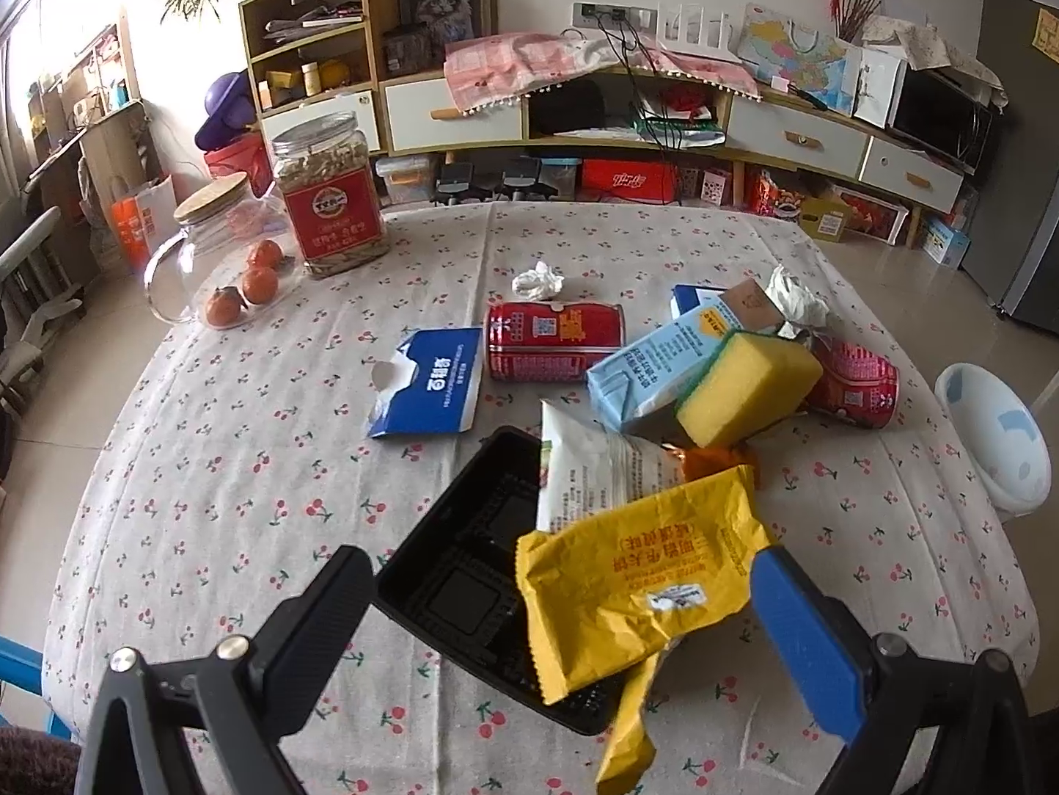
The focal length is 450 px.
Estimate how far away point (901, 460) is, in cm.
26.0
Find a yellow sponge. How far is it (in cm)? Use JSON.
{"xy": [760, 377], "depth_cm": 20.0}
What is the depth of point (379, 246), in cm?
39.8
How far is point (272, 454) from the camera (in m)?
0.257
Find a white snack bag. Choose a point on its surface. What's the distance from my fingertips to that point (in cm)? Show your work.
Where the fingertips would meet: at (558, 541), depth ~ 13.1 cm
White snack bag: at (592, 470), depth ~ 20.7 cm
Forward = object depth - fingertip depth = 20.7 - 13.1 = 7.6 cm
Right of the fingertips ~ 1.6 cm
Down from the fingertips ~ -1.3 cm
Straight-line distance = sqrt(forward**2 + right**2 + down**2) = sqrt(7.6**2 + 1.6**2 + (-1.3)**2) = 7.9 cm
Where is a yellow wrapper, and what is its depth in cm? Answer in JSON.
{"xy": [653, 570], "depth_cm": 17.7}
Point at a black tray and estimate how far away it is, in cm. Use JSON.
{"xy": [450, 586], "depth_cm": 20.7}
